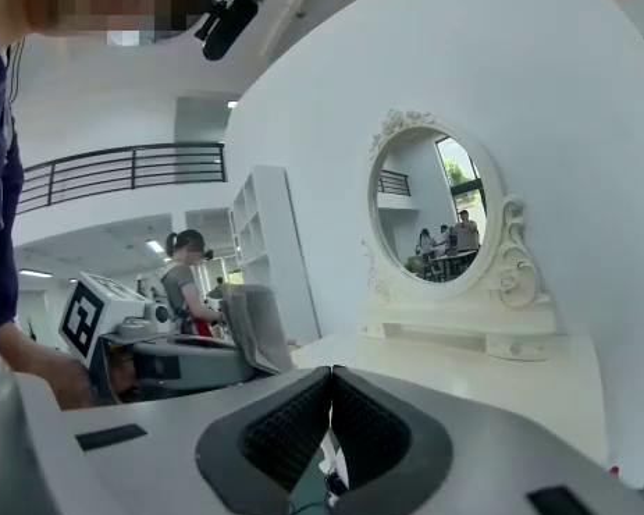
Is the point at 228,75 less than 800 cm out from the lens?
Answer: Yes.
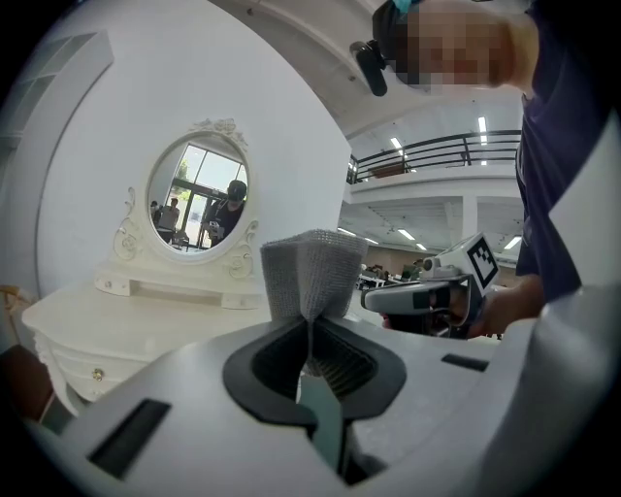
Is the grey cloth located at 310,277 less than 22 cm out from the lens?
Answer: Yes.
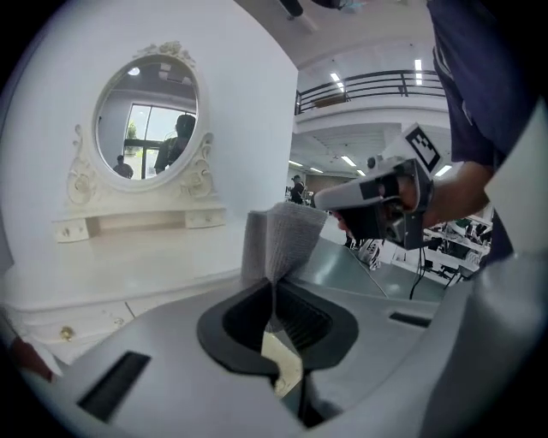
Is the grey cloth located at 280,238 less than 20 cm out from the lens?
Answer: Yes.
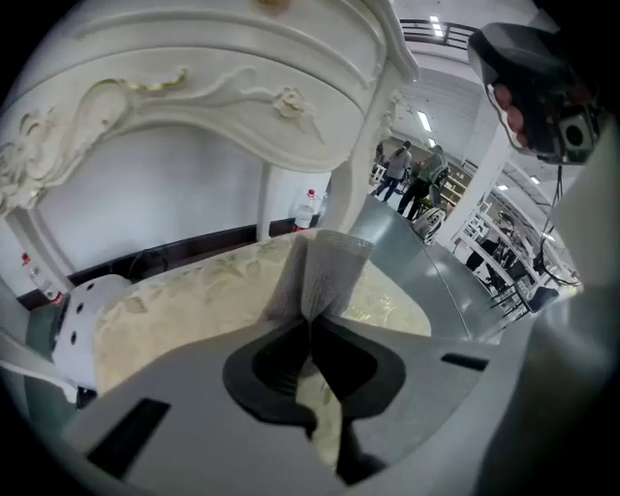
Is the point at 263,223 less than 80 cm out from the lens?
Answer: Yes.
